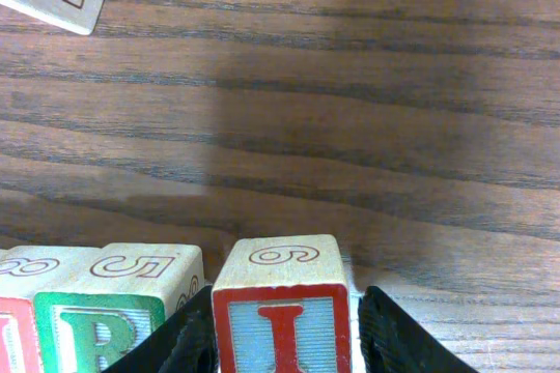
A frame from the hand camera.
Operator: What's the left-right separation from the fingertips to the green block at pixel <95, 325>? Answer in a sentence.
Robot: Laterally, the green block at pixel <95, 325> lies away from the gripper tips by 1.6 in to the left.
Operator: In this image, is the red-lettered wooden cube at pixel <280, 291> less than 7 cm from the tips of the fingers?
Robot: Yes
